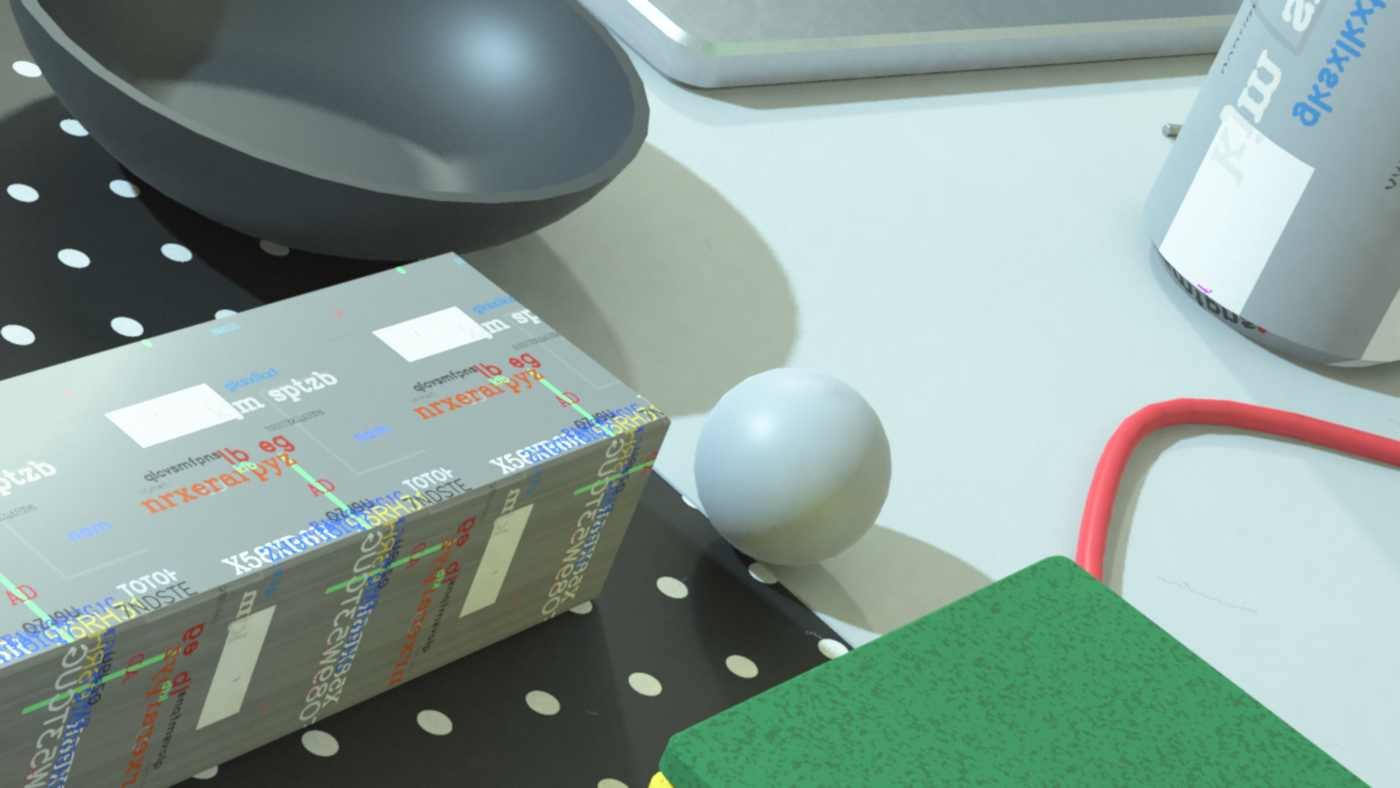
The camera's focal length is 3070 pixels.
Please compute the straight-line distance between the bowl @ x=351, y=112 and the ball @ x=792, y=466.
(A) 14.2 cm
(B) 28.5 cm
A

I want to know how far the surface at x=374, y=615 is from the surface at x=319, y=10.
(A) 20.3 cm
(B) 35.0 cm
A

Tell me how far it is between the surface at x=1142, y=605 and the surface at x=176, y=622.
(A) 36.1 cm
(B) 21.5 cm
B

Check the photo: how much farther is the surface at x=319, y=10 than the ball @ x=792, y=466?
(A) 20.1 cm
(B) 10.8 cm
B

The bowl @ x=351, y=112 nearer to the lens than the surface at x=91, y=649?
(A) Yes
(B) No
B

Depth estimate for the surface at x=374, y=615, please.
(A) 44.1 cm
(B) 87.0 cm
A

